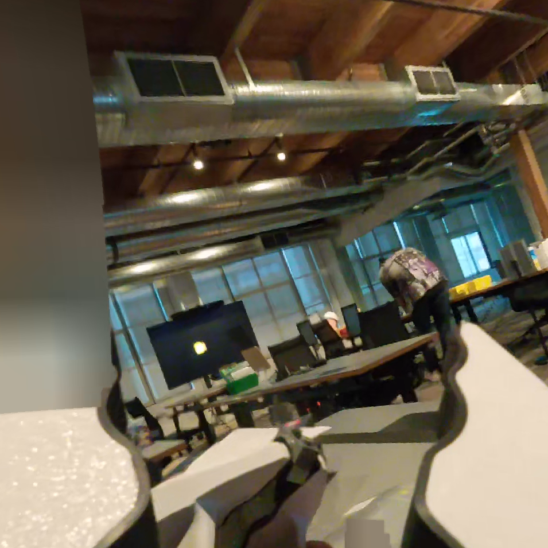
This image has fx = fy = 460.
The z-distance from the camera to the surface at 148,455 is 191 cm.
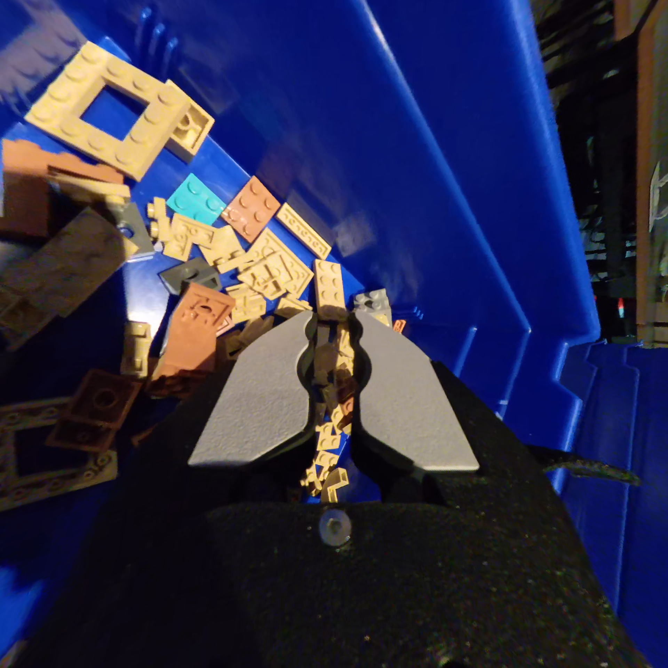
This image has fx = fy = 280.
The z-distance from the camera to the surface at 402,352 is 10 cm.
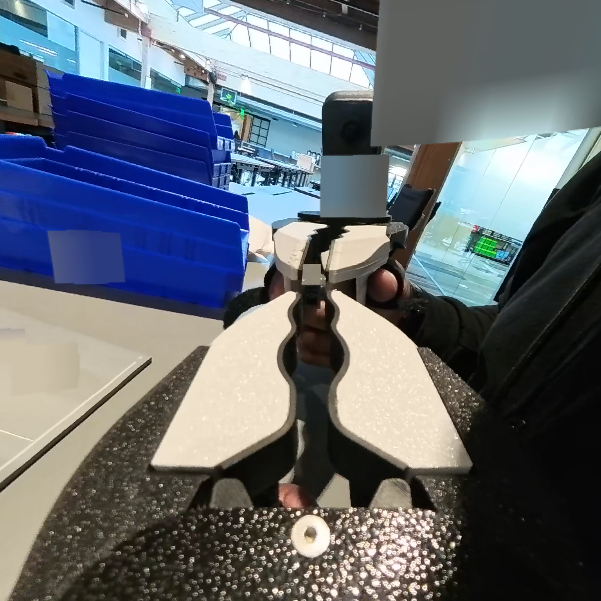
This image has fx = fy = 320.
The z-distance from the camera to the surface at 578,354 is 18 cm.
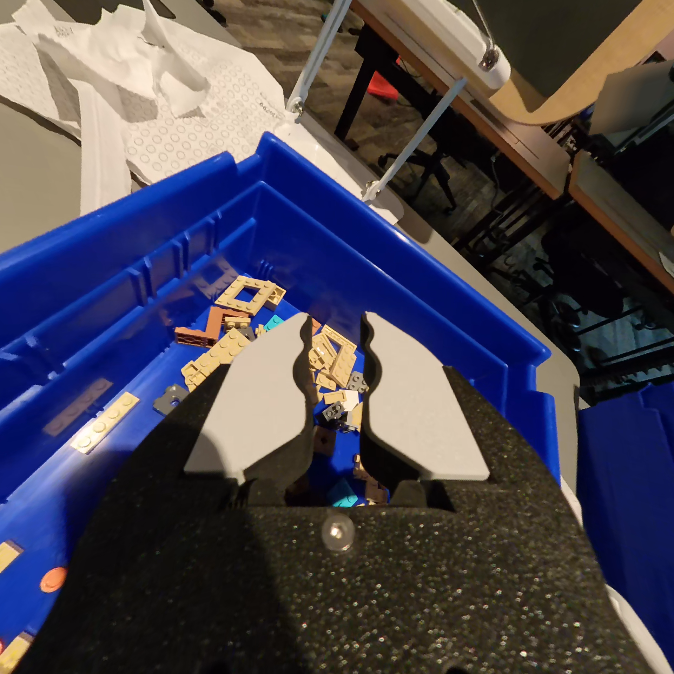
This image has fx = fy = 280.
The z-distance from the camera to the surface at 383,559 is 5 cm.
